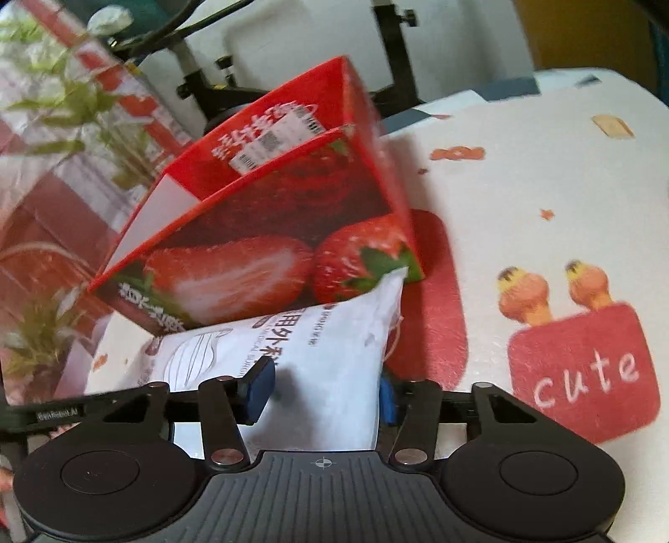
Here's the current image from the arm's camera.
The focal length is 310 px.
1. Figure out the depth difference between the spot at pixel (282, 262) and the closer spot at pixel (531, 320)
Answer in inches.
2.1
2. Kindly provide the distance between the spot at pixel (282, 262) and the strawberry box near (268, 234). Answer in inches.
1.1
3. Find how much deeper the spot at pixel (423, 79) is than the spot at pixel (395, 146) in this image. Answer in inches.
21.3
